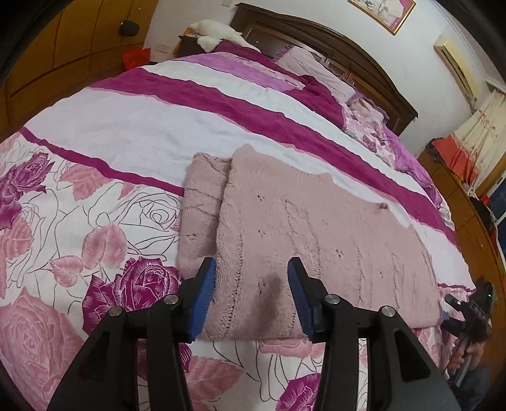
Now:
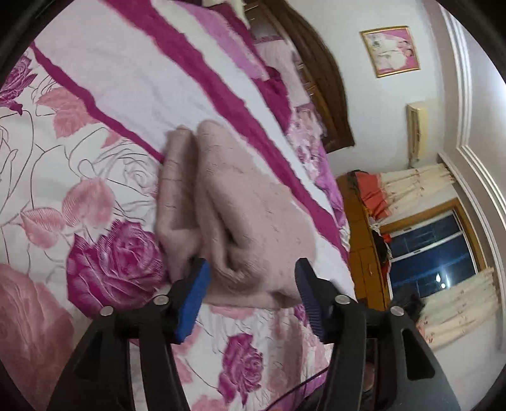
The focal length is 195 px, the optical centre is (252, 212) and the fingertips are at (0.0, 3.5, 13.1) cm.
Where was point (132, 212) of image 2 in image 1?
[148, 249]
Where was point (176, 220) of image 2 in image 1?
[200, 248]
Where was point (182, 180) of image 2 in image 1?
[206, 205]
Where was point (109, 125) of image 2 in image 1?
[123, 178]
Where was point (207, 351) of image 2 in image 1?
[252, 399]
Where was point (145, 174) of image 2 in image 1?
[165, 211]
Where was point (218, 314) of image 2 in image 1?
[272, 354]
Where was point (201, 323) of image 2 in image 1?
[241, 365]
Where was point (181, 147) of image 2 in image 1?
[200, 174]
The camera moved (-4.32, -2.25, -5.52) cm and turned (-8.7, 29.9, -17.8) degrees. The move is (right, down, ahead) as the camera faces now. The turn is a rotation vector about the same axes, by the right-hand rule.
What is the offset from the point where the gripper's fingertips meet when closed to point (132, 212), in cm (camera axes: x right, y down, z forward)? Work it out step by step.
Match in image 1: (148, 249)
Lens distortion: significant, but it mostly cancels in the depth
Without the rotation = (148, 249) rotated by (8.7, -29.9, 17.8) degrees = (-64, 154)
Parallax in x = -64 - 132 = -196 px
Pixels from centre = -64 - 252 = -316 px
Depth = (focal length × move right - pixels from centre × move ahead) / parallax = (195 × (-4.32) - (-316) × (-5.52)) / (-196) = (-842.4 - 1744.32) / (-196) = -2586.72 / (-196) = 13.2 cm
Right of the camera ≈ -9.5 cm
Down from the camera ≈ 0.1 cm
From the fingertips = (right, down, depth) - fingertips = (-9.5, 0.1, 13.2) - (0.0, 3.5, 13.1) = (-9.5, -3.4, 0.1) cm
Between the fingers? no
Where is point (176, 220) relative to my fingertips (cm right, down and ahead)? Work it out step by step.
Match in image 1: (200, 248)
Lens distortion: small
Without the rotation = (200, 248) rotated by (8.7, -29.9, 17.8) degrees = (54, 182)
Parallax in x = 54 - 176 = -122 px
Pixels from centre = 54 - 252 = -198 px
Depth = (focal length × move right - pixels from centre × move ahead) / parallax = (195 × (-4.32) - (-198) × (-5.52)) / (-122) = (-842.4 - 1092.96) / (-122) = -1935.36 / (-122) = 15.9 cm
Right of the camera ≈ -6.6 cm
Down from the camera ≈ 0.8 cm
From the fingertips = (right, down, depth) - fingertips = (-6.6, 0.8, 15.9) - (0.0, 3.5, 13.1) = (-6.6, -2.7, 2.8) cm
Between the fingers? no
